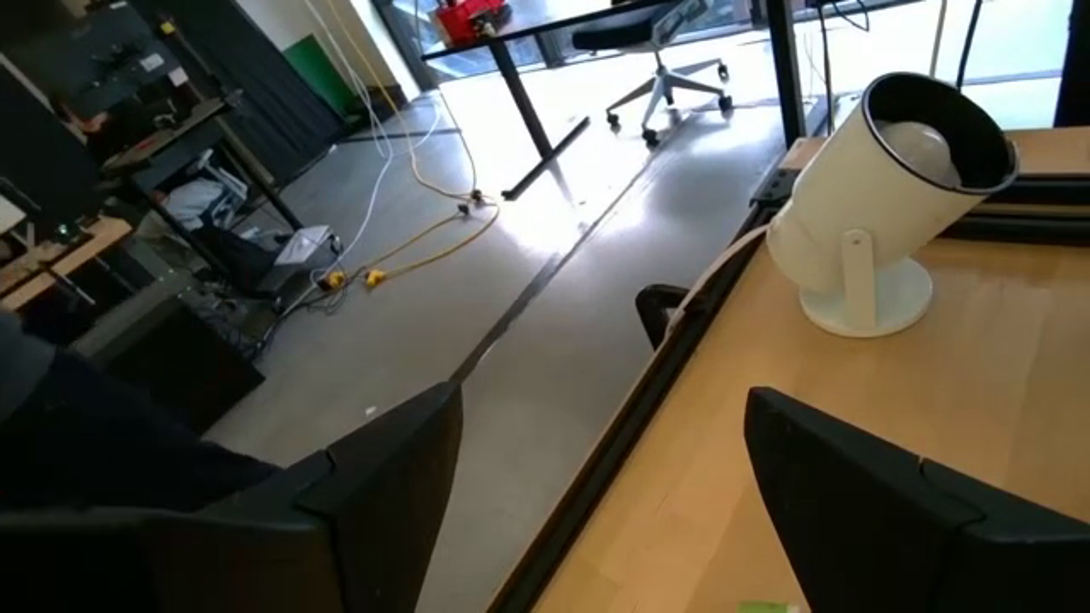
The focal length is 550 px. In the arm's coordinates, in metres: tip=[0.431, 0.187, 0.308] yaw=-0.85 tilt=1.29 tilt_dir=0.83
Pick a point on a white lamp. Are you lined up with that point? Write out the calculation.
White lamp: at (886, 196)
Spot straight below the gripper: below the image
Error right in the image ≈ 0.172 m
Error up in the image ≈ 0.262 m
Image right, in the arm's axes = (cos(yaw), sin(yaw)) = (cos(-0.85), sin(-0.85)) = (0.660, -0.751)
Image up, in the arm's axes = (-sin(yaw), cos(yaw)) = (0.751, 0.660)
Move = error right * image right + error up * image up = 0.172 * (0.660, -0.751) + 0.262 * (0.751, 0.660) = (0.310, 0.044) m
Target = tip + move = (0.431, 0.187) + (0.310, 0.044) = (0.741, 0.231) m
Length of the move = sqrt(0.310^2 + 0.044^2) = 0.313 m
Lined up (within 0.02 m)? 0.313 >= 0.02, so no
